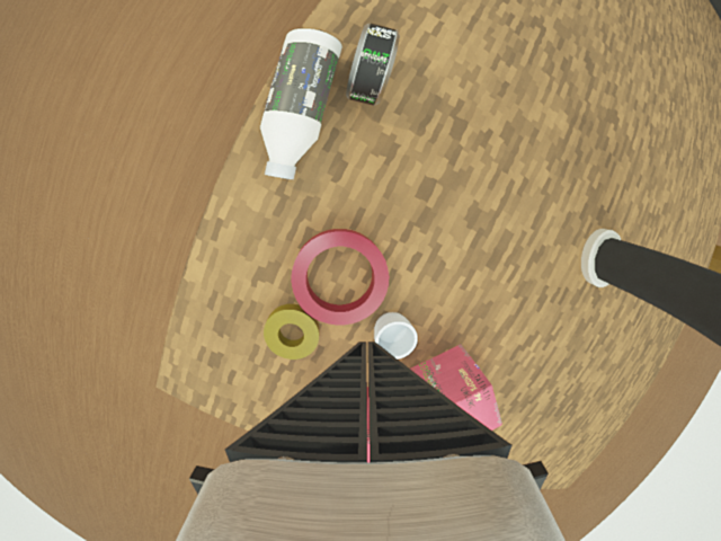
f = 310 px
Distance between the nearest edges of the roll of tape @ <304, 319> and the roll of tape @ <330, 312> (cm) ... 0.4
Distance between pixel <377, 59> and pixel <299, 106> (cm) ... 8.4
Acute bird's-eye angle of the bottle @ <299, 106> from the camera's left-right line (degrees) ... 77
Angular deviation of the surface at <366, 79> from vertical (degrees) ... 45
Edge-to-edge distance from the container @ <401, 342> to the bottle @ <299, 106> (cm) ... 18.7
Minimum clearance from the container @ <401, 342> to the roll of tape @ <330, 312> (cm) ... 1.7
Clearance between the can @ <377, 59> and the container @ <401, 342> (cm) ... 23.3
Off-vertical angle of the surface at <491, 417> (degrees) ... 90
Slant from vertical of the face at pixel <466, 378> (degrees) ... 0
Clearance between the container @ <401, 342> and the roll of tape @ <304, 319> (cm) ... 6.6
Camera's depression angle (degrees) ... 74
